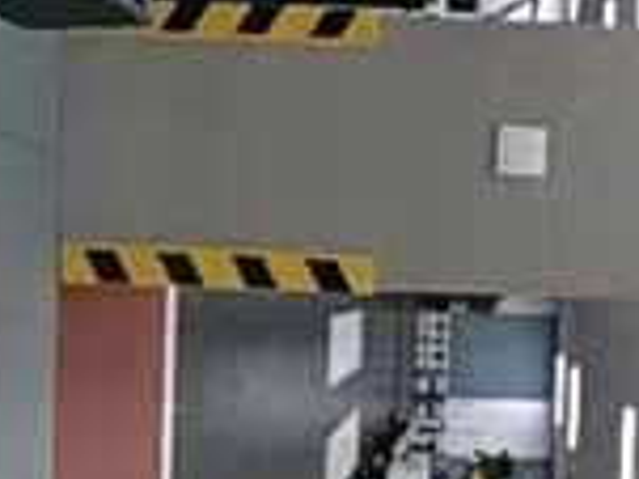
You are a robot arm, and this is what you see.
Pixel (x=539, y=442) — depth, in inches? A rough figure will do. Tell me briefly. The distance from the camera to pixel (x=539, y=442) is 263 in.
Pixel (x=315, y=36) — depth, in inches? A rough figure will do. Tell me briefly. The distance from the camera to pixel (x=315, y=36) is 92 in.
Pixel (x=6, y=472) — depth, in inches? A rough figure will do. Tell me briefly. The distance from the camera to pixel (x=6, y=472) is 86 in.
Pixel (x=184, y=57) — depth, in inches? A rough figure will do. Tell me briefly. The distance from the camera to pixel (x=184, y=57) is 94 in.
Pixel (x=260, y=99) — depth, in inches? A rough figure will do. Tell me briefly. The distance from the camera to pixel (x=260, y=99) is 93 in.
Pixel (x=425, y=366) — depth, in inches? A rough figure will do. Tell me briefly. The distance from the camera to pixel (x=425, y=366) is 272 in.
